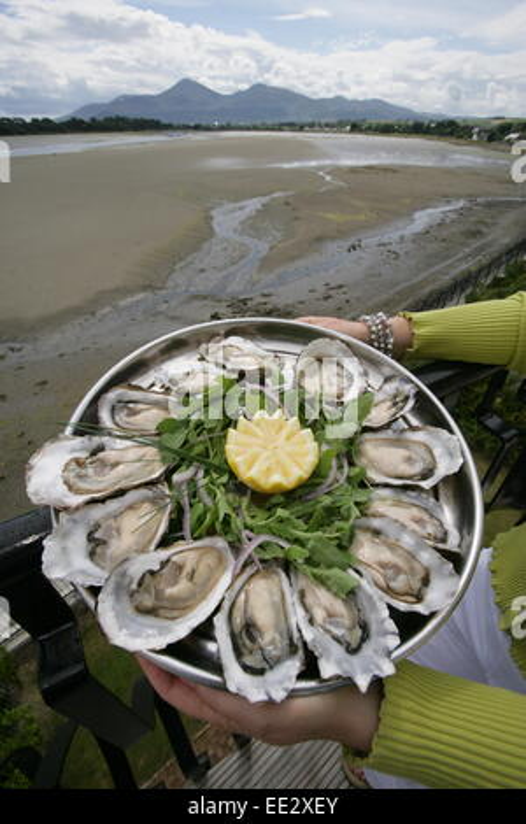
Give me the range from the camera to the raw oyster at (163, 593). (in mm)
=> 384
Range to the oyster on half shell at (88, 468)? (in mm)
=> 424
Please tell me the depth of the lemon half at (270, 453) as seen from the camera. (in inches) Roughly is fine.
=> 16
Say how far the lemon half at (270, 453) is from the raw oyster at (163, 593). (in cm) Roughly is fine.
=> 13
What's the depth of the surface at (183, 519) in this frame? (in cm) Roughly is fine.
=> 40
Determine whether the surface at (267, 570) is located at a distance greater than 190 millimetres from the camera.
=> yep
